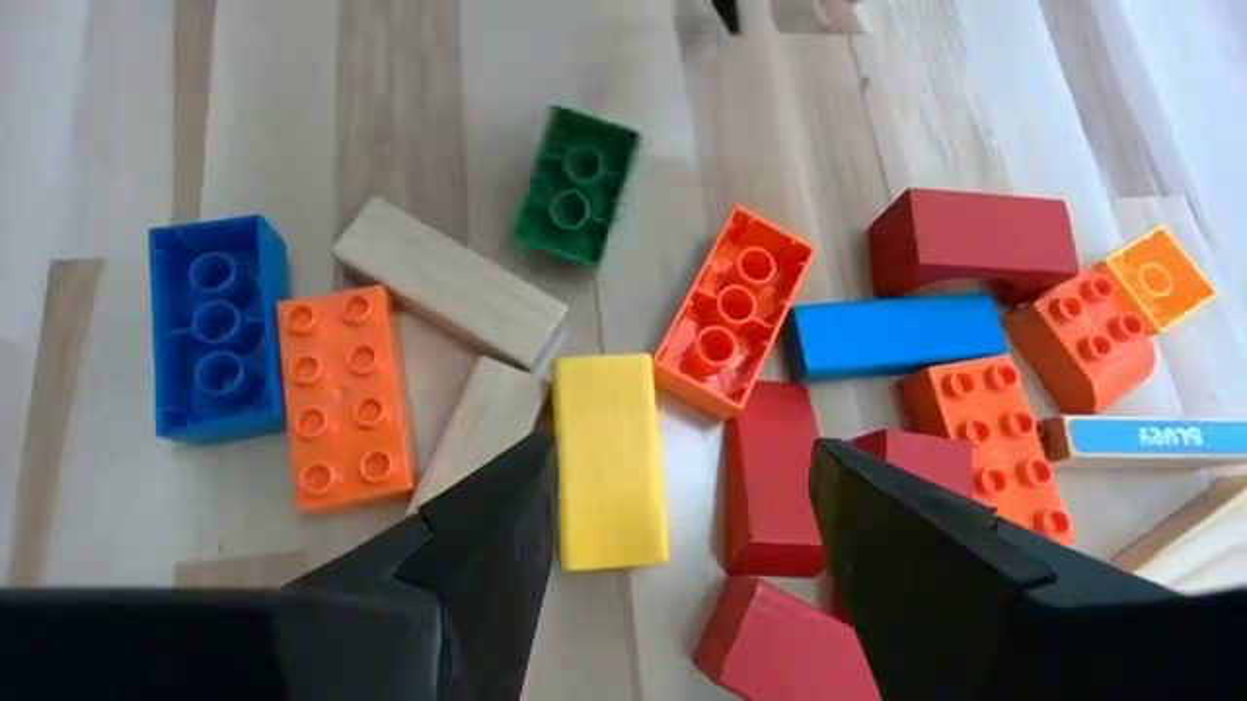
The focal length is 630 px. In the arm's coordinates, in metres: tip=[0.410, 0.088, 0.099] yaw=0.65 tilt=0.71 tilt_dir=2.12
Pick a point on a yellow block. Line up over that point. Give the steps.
Yellow block: at (608, 458)
Going straight down, the gripper lands at: (648, 508)
Offset right in the image ≈ -0.011 m
Offset up in the image ≈ 0.013 m
Image right, in the arm's axes = (cos(yaw), sin(yaw)) = (cos(0.65), sin(0.65)) = (0.796, 0.605)
Image up, in the arm's axes = (-sin(yaw), cos(yaw)) = (-0.605, 0.796)
Move = offset right · image right + offset up · image up = -0.011 · (0.796, 0.605) + 0.013 · (-0.605, 0.796) = (-0.017, 0.004) m
New position = tip + move = (0.410, 0.088) + (-0.017, 0.004) = (0.393, 0.092) m
Distance to move = √((-0.017)² + 0.004²) = 0.017 m
Lined up already (within 0.02 m)? 0.017 < 0.02, so yes
